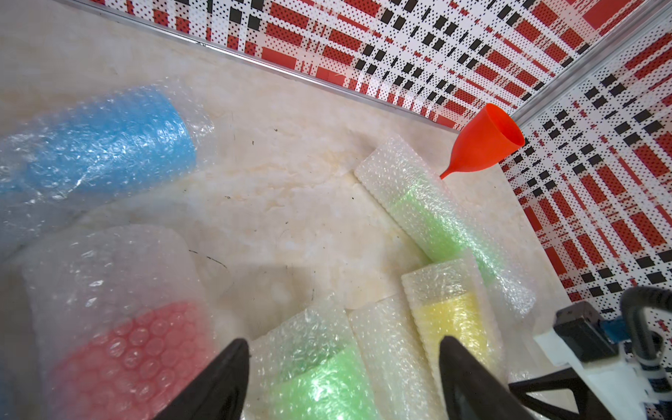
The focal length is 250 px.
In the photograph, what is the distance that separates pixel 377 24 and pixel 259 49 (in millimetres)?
235

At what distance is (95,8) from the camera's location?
0.379 metres

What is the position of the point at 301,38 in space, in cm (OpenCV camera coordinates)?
(-6.7, -31.4, 49.1)

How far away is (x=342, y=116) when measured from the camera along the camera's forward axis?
1.626ft

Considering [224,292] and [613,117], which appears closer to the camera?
[224,292]

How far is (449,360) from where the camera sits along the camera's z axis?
0.086 m

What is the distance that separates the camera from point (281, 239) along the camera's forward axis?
1.048ft

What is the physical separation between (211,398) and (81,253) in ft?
0.513

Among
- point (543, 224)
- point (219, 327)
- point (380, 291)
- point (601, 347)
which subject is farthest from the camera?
point (543, 224)

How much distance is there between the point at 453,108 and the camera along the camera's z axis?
2.272 feet

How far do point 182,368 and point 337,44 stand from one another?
1.794ft

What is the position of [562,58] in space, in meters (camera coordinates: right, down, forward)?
(0.554, -0.348, 0.594)

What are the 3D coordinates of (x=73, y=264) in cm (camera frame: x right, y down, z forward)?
(-16.1, 3.1, 15.9)

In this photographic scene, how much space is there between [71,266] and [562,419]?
1.410ft

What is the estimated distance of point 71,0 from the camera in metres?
0.369

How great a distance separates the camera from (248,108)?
399 millimetres

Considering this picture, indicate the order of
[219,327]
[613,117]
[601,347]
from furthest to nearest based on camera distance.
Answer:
[613,117] → [219,327] → [601,347]

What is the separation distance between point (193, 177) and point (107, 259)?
15.8cm

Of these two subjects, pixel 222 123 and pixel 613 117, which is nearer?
pixel 222 123

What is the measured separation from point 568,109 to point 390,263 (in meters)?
0.665

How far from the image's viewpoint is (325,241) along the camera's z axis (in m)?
0.347

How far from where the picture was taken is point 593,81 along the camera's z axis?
0.594 metres

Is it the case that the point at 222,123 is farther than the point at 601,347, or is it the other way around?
the point at 222,123
